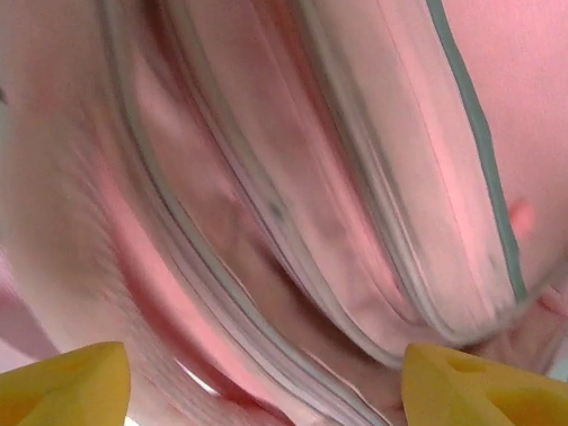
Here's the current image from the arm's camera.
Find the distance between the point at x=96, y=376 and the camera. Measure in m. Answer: Estimated at 0.076 m.
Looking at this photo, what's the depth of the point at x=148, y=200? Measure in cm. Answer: The camera is 12.7 cm from the point at x=148, y=200.
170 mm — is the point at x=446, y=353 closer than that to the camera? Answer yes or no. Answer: Yes.
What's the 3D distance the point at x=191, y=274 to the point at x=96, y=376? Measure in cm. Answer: My estimate is 5.4 cm.
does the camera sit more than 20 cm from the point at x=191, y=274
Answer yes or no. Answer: No.
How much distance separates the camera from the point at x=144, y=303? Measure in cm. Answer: Its depth is about 13.1 cm.
